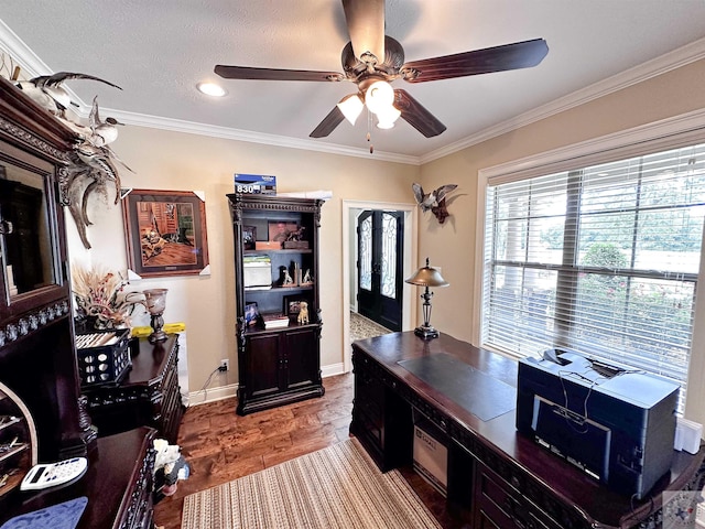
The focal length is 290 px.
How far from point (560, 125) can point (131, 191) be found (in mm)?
3417

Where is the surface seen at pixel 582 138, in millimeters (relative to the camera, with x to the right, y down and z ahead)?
(1601, -879, 1995)

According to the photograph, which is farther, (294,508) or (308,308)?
(308,308)

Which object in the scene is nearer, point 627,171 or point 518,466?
point 518,466

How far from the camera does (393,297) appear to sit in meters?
4.72

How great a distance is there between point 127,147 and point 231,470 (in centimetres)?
263

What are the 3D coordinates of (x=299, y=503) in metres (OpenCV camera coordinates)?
(-0.32, 1.43, 1.72)

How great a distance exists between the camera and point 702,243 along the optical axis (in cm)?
155

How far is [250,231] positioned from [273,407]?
1693 mm

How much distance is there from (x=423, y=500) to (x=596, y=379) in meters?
1.31

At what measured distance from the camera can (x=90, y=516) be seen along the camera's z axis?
88 cm

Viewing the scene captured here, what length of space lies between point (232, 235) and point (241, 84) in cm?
132

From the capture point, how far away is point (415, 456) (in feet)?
6.42

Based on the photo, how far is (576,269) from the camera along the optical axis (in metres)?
2.11

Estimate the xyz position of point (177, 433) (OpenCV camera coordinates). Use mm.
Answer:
(-1408, 1364, 2309)

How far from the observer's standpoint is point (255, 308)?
286 cm

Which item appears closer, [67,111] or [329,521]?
[329,521]

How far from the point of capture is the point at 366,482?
6.16 feet

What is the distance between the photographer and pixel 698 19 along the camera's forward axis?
1317mm

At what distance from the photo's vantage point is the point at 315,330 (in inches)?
112

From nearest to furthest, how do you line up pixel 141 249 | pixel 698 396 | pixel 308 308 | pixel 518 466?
pixel 518 466, pixel 698 396, pixel 141 249, pixel 308 308

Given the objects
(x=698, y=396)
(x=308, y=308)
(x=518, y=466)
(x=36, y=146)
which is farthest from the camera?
(x=308, y=308)

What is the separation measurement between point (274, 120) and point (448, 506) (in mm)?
2995
